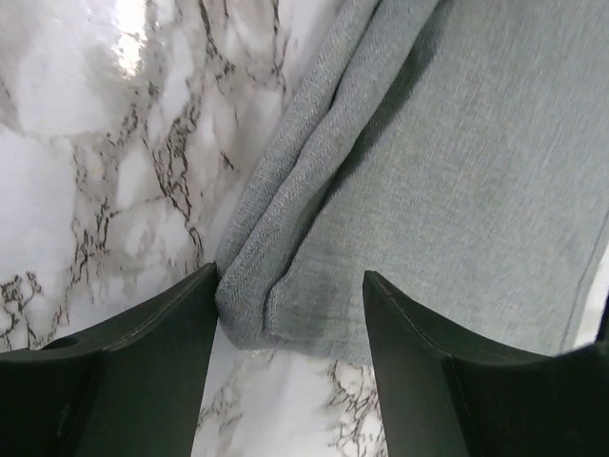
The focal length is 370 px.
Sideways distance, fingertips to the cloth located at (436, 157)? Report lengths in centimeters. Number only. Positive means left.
-7
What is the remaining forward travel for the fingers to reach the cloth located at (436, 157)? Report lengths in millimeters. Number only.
66
